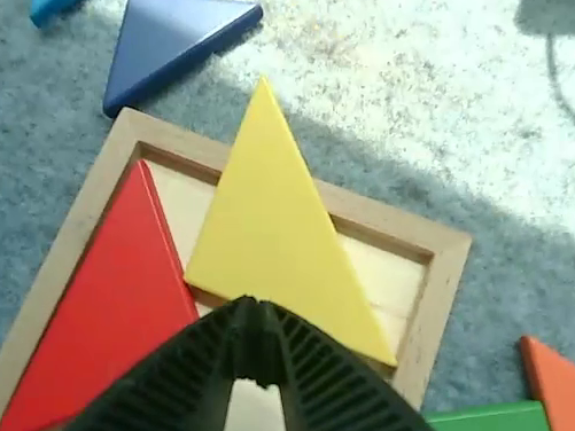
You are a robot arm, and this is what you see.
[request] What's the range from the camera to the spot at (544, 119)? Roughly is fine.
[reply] 18 cm
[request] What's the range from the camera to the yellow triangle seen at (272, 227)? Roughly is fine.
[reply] 16 cm
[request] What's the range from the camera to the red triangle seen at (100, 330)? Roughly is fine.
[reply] 16 cm
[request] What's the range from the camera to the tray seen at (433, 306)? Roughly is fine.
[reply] 16 cm
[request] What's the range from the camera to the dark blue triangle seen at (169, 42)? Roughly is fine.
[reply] 18 cm
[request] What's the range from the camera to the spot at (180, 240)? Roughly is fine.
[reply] 17 cm
